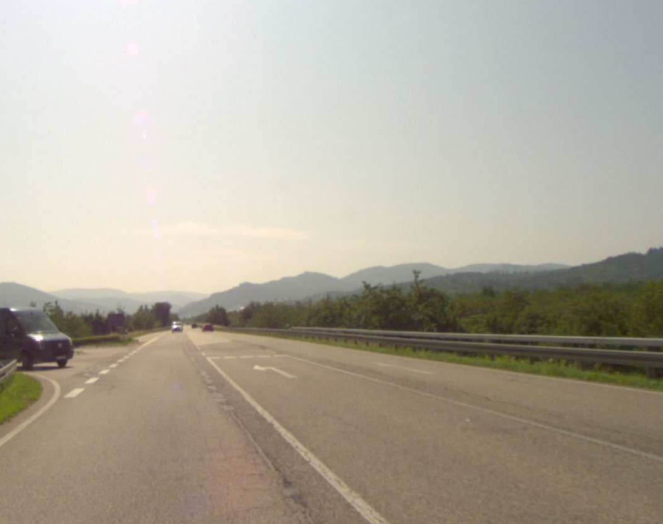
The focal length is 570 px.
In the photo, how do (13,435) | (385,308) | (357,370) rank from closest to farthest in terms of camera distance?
(13,435)
(357,370)
(385,308)

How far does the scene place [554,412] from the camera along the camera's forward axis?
10.4m

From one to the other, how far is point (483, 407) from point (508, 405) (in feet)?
1.56

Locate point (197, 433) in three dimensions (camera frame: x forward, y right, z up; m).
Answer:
(8.13, -1.99, -2.53)

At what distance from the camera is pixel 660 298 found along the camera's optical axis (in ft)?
125

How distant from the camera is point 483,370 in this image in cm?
1763

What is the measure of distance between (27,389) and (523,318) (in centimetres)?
4847

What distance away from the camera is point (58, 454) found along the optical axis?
666cm

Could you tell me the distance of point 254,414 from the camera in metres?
9.60

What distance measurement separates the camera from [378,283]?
44.4m

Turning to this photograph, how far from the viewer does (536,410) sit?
10.5m

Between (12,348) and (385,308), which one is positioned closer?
(12,348)

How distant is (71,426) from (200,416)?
2.19m

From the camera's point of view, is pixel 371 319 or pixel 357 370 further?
pixel 371 319

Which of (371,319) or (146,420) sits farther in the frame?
(371,319)

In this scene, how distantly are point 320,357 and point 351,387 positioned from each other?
1029 centimetres

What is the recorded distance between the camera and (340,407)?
33.8ft

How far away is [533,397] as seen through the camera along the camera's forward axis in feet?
39.4

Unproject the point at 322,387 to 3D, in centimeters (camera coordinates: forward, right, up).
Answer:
(1319, -29, -284)

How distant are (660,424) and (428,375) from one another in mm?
6996

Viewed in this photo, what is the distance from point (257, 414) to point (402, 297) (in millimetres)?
34211

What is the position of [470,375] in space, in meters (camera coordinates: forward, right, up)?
(16.15, 3.36, -2.98)

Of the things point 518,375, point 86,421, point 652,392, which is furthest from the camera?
point 518,375
